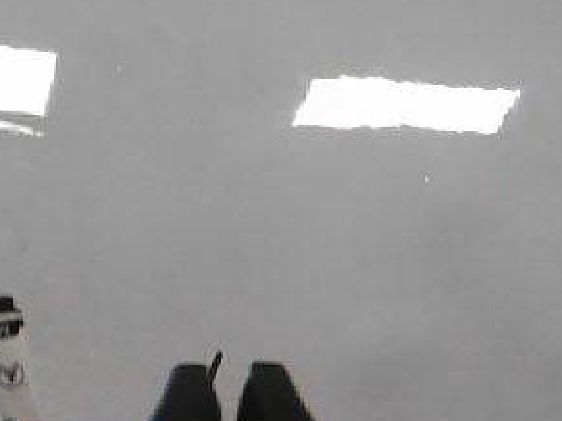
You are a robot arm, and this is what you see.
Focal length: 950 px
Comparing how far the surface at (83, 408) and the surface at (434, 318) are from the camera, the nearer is the surface at (83, 408).
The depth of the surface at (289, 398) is 10 centimeters.
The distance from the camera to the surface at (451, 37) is 49 centimeters.
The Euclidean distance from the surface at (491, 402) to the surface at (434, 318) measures 5 centimeters.
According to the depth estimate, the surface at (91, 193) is 31 centimeters from the camera.
